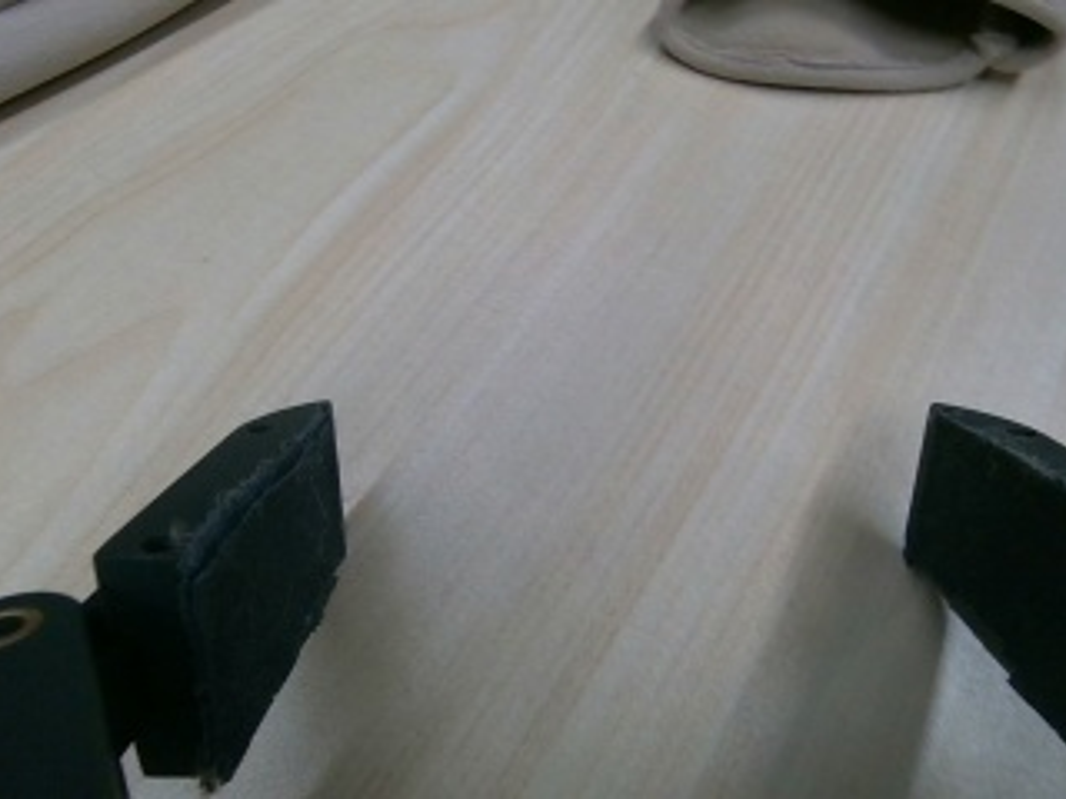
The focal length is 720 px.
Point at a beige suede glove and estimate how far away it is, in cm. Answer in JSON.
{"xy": [861, 44], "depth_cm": 15.4}
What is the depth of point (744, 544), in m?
0.10
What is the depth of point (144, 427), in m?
0.11
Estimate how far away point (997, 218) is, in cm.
13.4
